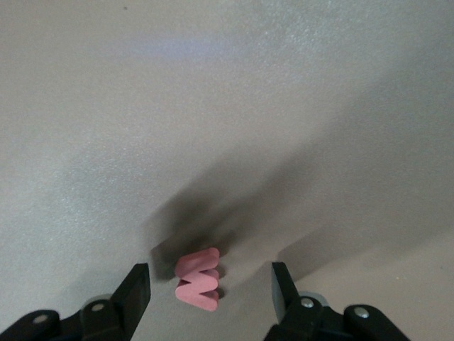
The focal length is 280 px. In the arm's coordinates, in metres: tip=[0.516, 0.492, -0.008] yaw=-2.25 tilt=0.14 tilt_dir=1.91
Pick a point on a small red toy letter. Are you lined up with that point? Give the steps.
Small red toy letter: pixel (194, 269)
Going straight down, the gripper lands at: (210, 271)
Error right in the picture ≈ -0.008 m
Error up in the picture ≈ 0.009 m
Picture right, in the arm's axes = (cos(yaw), sin(yaw)) = (cos(-2.25), sin(-2.25)) = (-0.628, -0.778)
Picture up, in the arm's axes = (-sin(yaw), cos(yaw)) = (0.778, -0.628)
Move = error right × picture right + error up × picture up = -0.008 × (-0.628, -0.778) + 0.009 × (0.778, -0.628) = (0.012, 0.001) m
Goal = tip + move = (0.516, 0.492) + (0.012, 0.001) = (0.528, 0.493) m
Length of the move = √(0.012² + 0.001²) = 0.012 m
Lined up (within 0.02 m)? 0.012 < 0.02, so yes
